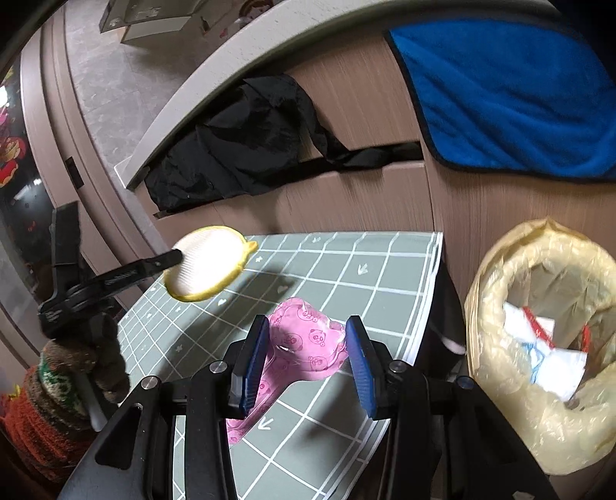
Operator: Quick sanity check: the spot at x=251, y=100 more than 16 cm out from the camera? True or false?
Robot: true
